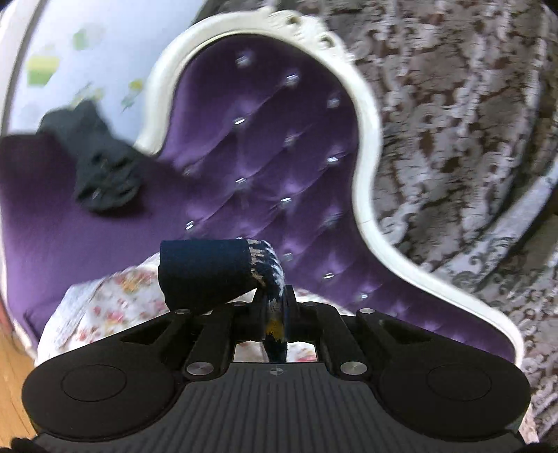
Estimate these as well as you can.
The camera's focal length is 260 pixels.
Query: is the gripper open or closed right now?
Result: it's closed, pinching a piece of dark cloth.
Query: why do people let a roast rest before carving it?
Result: so it keeps its juices
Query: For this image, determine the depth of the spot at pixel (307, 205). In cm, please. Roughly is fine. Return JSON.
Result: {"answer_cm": 51}
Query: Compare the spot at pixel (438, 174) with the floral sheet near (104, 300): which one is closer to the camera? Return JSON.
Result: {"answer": "floral sheet near (104, 300)"}
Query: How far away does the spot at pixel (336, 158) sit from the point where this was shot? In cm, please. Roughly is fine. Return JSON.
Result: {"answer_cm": 49}
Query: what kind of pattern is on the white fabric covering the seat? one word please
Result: floral
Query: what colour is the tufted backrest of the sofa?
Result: the tufted backrest is purple.
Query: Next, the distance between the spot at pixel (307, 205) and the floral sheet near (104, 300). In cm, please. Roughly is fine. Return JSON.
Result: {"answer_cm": 39}
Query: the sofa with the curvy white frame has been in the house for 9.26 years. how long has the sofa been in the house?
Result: it's been in the house for 9.26 years.
